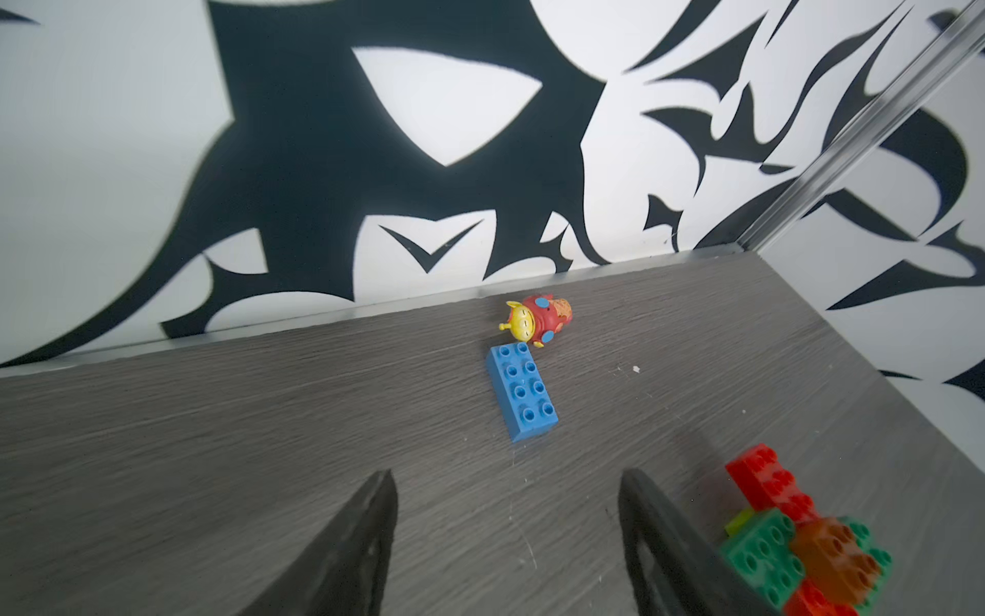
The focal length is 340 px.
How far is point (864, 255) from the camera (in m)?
0.527
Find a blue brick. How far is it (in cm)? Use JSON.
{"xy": [525, 405], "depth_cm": 24.9}
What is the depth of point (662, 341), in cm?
38.0
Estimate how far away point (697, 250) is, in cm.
54.4
